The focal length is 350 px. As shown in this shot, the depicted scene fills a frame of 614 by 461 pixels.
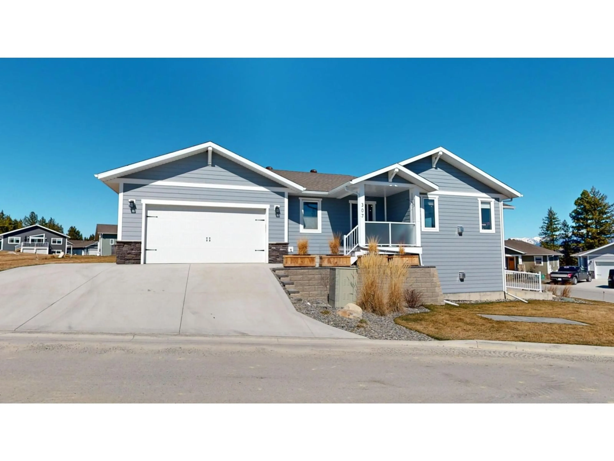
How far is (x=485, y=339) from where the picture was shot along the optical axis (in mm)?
6816

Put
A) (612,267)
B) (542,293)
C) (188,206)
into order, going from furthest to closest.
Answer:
(612,267)
(542,293)
(188,206)

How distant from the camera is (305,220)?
14.8m

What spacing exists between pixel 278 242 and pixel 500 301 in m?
9.89

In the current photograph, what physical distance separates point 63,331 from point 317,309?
5278 millimetres

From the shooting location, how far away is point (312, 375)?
14.5ft

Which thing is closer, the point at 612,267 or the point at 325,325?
the point at 325,325

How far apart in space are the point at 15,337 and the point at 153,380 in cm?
351

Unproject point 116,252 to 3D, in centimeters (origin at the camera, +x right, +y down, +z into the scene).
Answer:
(-659, 74, 1198)

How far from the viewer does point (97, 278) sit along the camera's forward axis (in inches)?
378

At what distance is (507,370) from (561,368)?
3.29 feet

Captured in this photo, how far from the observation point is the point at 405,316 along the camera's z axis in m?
9.16

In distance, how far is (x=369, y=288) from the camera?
9266mm

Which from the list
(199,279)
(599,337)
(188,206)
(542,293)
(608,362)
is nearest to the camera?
(608,362)

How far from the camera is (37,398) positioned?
344cm

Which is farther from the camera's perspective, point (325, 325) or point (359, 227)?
point (359, 227)

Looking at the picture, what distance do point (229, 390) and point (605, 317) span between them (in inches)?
469

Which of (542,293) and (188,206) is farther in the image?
(542,293)

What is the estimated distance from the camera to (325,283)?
10.4 meters

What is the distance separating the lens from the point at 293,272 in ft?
34.2

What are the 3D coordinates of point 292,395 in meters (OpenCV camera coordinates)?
(-0.15, 1.78, 3.72)

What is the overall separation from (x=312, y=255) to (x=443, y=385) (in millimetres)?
7606

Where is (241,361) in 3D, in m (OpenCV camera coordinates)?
(-0.94, 1.88, 4.97)
